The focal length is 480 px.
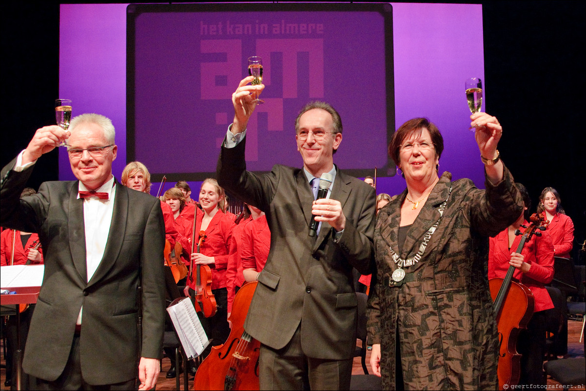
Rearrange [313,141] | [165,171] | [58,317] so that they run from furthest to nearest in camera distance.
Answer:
[165,171], [313,141], [58,317]

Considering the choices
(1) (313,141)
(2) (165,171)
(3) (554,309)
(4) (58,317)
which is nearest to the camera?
(4) (58,317)

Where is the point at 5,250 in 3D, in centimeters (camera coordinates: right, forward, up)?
(-262, 436, -50)

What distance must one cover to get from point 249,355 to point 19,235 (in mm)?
3073

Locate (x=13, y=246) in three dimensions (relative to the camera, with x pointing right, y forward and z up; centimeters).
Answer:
(-212, 362, -39)

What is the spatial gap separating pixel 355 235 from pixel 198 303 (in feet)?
8.29

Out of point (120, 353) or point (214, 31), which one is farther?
point (214, 31)

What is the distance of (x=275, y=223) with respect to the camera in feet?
6.43

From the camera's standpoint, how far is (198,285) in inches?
161

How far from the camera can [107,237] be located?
1.79m

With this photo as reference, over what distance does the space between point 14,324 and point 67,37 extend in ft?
13.1

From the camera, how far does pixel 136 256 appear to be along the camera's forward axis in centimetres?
181

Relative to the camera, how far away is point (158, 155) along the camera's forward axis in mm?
6266

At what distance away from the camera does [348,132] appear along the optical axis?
6.38m

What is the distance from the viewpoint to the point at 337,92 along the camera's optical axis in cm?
639

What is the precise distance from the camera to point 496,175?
1620 mm

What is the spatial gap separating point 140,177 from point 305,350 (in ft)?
9.09

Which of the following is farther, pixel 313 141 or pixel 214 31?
pixel 214 31

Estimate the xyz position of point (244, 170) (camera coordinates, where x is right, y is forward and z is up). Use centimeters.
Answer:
(-19, 192, 10)

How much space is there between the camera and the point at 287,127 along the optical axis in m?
6.32

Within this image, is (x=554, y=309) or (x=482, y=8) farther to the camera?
(x=482, y=8)

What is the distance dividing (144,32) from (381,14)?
10.4 feet

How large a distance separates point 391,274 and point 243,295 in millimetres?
1374
